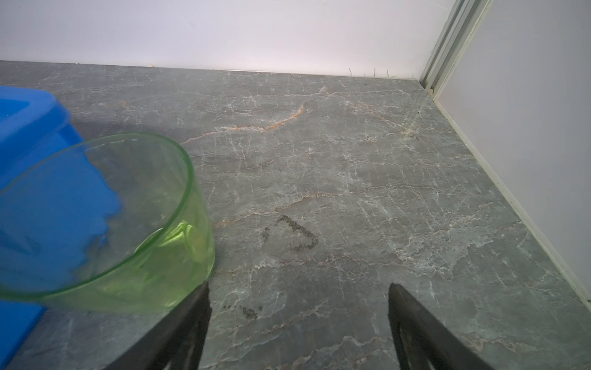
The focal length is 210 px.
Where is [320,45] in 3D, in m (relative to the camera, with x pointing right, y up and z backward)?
(0.038, 0.226, -0.378)

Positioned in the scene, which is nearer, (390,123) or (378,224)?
(378,224)

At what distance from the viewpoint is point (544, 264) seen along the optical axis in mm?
181

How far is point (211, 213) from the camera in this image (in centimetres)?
19.4

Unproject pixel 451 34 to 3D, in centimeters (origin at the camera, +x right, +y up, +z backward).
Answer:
(25.8, 22.7, -35.1)

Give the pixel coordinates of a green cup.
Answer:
(105, 218)

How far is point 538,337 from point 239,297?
21.6 centimetres

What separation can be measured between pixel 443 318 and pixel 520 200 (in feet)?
0.556

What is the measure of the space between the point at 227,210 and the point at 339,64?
0.342 meters

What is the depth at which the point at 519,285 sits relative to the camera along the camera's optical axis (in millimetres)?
169

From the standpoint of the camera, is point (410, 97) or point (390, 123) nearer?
point (390, 123)

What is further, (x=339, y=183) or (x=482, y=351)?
(x=339, y=183)

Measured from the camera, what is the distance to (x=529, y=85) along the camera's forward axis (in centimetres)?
24.6

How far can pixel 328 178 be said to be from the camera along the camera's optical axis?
0.227 m

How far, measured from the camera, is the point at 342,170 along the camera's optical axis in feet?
0.771

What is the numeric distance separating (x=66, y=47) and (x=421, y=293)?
0.626 m

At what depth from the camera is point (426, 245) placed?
0.186 meters

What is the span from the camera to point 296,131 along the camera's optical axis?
0.274 metres
